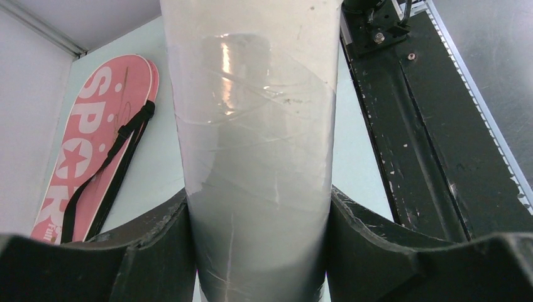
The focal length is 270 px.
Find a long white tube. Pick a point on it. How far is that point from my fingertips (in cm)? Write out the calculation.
Where the fingertips would meet: pixel (263, 183), depth ≈ 14.9 cm
Long white tube: pixel (252, 50), depth ≈ 7.1 cm
Forward = object depth - fingertip depth = 7.1 - 14.9 = -7.8 cm
Right of the fingertips ≈ -0.2 cm
Down from the fingertips ≈ -4.4 cm
Total distance = √(forward² + right² + down²) = √((-7.8)² + (-0.2)² + (-4.4)²) = 9.0 cm
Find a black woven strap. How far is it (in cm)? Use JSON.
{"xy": [139, 119], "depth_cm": 52.6}
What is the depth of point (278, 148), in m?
0.080
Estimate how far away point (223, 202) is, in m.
0.086
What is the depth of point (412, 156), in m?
0.329
